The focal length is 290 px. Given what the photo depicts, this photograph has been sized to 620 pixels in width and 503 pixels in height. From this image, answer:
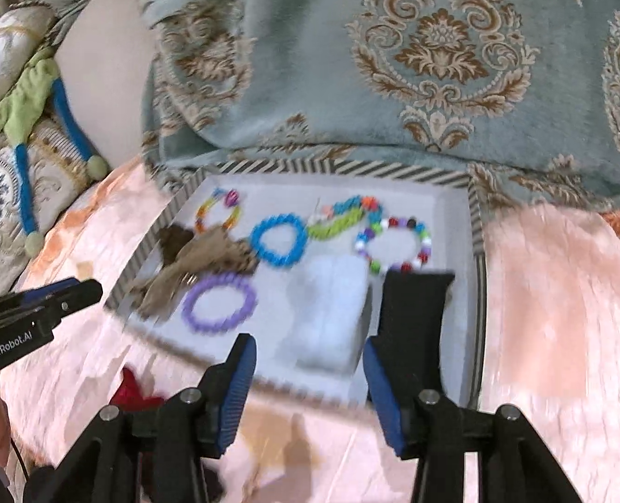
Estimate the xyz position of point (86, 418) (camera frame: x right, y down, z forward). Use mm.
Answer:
(-221, 160, 176)

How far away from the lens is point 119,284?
24.5cm

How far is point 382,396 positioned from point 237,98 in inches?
14.97

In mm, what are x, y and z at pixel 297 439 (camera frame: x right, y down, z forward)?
(-8, 125, 160)

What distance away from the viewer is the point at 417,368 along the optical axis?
0.499ft

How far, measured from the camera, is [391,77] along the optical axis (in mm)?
257

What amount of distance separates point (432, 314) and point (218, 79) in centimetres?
39.6

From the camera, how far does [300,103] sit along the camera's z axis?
12.40 inches

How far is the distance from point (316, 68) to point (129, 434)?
0.357m

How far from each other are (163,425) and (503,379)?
0.681ft

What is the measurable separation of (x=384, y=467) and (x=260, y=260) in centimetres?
20.6

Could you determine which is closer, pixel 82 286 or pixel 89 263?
pixel 82 286

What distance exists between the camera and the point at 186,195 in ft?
1.085

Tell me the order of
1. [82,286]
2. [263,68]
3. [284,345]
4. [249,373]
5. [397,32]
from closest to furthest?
[249,373] → [82,286] → [284,345] → [397,32] → [263,68]

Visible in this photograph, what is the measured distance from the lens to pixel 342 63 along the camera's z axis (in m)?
0.270

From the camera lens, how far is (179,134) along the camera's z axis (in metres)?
0.383

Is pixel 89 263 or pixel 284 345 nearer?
pixel 284 345

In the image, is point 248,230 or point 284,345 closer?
point 284,345

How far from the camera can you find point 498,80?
20.9 centimetres

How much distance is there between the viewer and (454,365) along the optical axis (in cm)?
16.9

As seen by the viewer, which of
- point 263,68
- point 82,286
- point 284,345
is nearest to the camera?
point 82,286

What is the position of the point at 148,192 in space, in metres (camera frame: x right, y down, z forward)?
(-0.274, -0.105, 0.418)

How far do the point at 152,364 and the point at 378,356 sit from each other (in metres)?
0.213
